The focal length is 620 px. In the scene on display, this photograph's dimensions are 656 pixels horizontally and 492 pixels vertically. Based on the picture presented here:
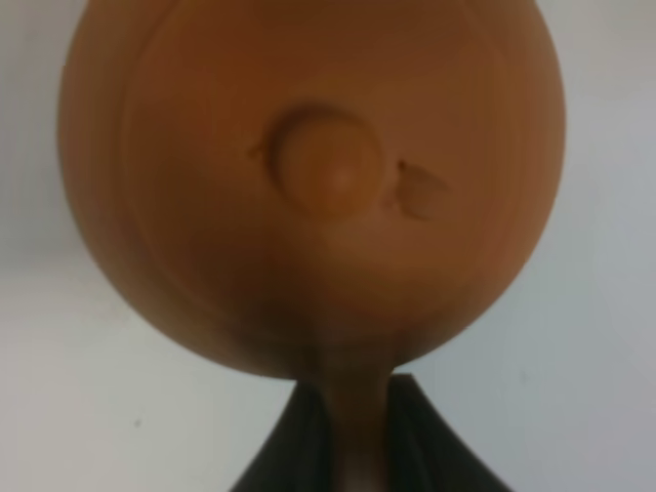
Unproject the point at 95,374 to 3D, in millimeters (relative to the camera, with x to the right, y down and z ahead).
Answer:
(-83, 45, 225)

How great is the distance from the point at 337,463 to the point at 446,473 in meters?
0.026

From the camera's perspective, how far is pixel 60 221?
174 mm

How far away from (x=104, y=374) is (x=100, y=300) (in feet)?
0.126

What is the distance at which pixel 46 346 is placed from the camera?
0.196 meters

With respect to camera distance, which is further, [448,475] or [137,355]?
[137,355]

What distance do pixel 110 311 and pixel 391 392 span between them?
0.135m

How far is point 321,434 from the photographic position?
9.6 cm

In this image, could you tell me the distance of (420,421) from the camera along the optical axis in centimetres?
9.6

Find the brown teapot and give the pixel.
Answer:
(309, 185)

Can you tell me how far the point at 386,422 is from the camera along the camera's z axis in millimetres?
103

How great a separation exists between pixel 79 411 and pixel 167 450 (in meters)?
0.078

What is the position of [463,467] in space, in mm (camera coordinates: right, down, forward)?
(18, 29, 83)

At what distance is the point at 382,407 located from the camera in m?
0.108

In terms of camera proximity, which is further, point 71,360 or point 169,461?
point 169,461

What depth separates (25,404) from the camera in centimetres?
20.4

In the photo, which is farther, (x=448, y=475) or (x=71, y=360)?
(x=71, y=360)

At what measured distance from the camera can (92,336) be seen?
21.1 centimetres
